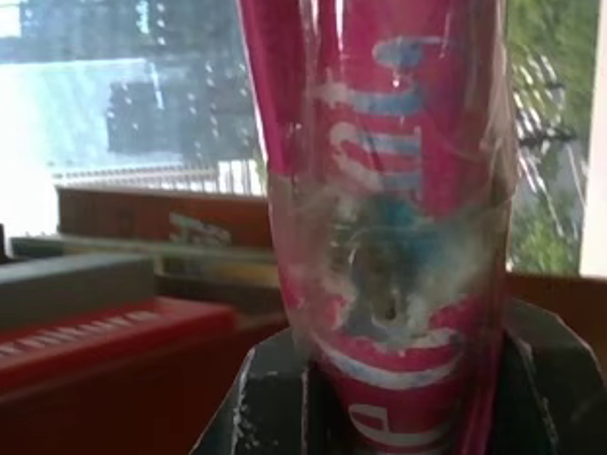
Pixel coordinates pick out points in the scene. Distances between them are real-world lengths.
The direct distance between pixel [294, 142] and pixel [358, 111] works out to 0.007 m.
Measured in 3D, the distance from pixel [430, 290] to pixel [395, 428] is 0.016 m.
A straight line from pixel [80, 298] to pixel [135, 277] would be 0.022 m long.
The distance from the camera to pixel [358, 111] is 0.065 m.
